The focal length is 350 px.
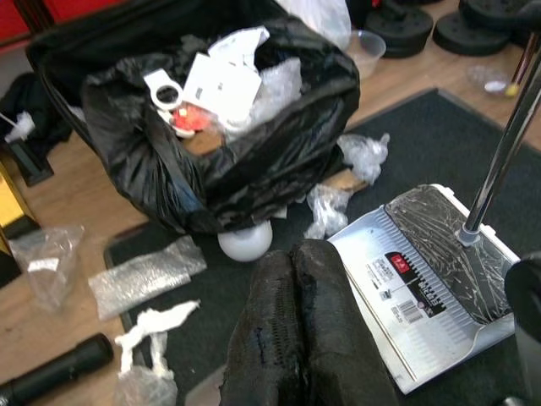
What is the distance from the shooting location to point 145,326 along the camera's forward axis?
590mm

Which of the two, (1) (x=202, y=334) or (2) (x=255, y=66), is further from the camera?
(2) (x=255, y=66)

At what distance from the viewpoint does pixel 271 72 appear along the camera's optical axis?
650 mm

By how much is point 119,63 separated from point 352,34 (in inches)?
27.52

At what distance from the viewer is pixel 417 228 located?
56.6cm

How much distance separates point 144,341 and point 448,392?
0.493 metres

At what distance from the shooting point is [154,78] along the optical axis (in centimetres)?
71.7

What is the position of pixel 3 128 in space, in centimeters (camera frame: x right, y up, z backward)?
(-70.0, 19.1, -88.1)

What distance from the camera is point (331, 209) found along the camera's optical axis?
2.237 ft

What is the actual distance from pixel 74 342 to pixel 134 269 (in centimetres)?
15.6

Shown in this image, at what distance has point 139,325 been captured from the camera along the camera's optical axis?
0.590 m

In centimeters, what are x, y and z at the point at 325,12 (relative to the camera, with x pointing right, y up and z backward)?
(15.2, 56.4, -101.0)

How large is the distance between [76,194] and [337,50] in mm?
676

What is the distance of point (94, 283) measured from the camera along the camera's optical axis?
0.642m

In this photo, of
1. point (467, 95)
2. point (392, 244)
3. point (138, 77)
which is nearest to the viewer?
point (392, 244)

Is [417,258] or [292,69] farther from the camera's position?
[292,69]

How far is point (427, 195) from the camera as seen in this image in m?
0.585

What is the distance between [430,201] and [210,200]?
37.2cm

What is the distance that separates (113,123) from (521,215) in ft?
2.620

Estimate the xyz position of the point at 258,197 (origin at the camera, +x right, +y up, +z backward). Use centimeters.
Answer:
(-3.0, 1.0, -63.4)

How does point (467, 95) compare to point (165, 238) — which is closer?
point (165, 238)

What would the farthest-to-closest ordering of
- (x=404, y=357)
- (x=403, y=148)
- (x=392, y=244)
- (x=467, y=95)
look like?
(x=467, y=95), (x=403, y=148), (x=392, y=244), (x=404, y=357)

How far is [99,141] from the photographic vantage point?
1.723ft
